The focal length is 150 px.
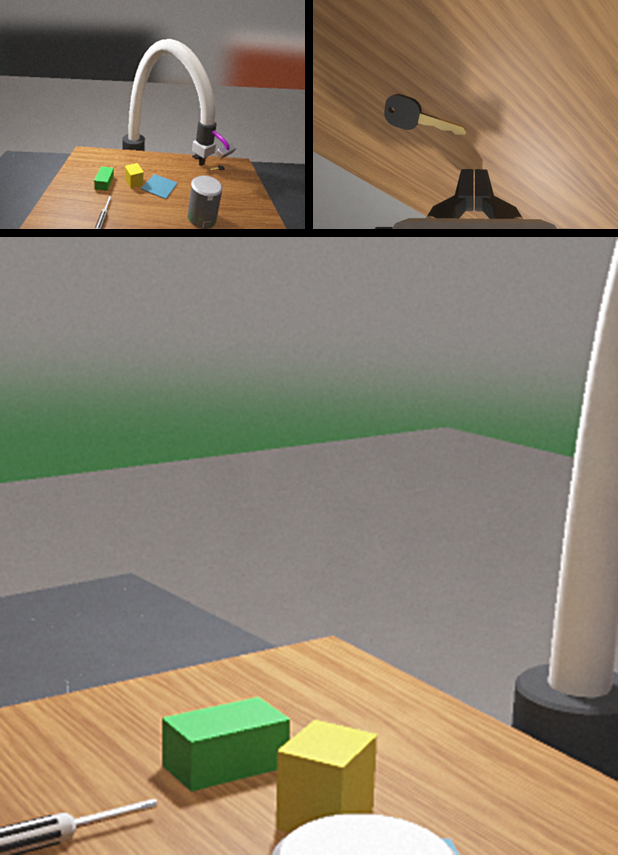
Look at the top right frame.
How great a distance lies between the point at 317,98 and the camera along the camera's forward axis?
0.335 feet

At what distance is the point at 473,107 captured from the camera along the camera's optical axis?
0.314 feet

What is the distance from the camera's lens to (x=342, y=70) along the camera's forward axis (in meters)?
0.09

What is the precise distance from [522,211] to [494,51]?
132 mm

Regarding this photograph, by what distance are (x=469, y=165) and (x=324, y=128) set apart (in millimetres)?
108

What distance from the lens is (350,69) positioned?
94 mm

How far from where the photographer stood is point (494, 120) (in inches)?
3.84

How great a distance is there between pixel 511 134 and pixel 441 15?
0.08 m

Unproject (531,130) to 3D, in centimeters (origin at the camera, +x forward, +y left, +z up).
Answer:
(9.8, -4.5, -1.1)

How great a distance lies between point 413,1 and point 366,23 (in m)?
0.03

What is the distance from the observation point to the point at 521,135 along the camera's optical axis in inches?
3.92

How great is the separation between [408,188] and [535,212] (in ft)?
0.37

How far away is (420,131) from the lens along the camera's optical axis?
10.5 cm

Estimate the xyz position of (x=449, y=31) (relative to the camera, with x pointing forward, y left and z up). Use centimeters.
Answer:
(8.2, 0.8, 4.4)

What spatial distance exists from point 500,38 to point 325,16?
95 mm

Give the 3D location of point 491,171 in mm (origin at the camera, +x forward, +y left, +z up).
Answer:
(112, -21, -45)

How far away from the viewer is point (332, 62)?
3.67 inches

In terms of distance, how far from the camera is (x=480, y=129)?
10.1cm
